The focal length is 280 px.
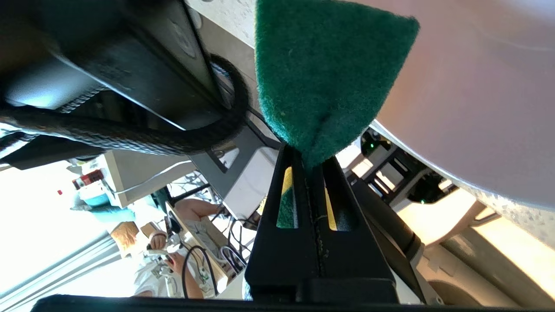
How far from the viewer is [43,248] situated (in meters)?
3.50

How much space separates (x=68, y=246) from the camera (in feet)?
12.29

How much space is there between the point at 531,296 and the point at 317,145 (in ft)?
4.76

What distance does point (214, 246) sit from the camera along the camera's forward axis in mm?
1836

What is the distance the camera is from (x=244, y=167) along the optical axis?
16.25 inches

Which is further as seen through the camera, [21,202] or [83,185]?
[21,202]

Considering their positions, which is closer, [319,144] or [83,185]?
[319,144]

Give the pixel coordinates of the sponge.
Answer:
(324, 78)

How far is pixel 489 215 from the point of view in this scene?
84.2cm

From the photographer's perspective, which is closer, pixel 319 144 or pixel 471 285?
pixel 319 144

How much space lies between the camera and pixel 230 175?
0.43 metres

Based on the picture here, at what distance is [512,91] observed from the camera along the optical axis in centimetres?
17.9

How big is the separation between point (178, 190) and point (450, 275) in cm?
171.3

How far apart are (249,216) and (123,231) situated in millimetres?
4276

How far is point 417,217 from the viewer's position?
3.247 feet

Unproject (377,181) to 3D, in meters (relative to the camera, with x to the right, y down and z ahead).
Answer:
(0.318, 0.076, 0.886)

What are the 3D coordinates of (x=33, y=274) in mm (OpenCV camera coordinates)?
(-3136, 1507, 3575)

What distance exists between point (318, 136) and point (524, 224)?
0.20 m
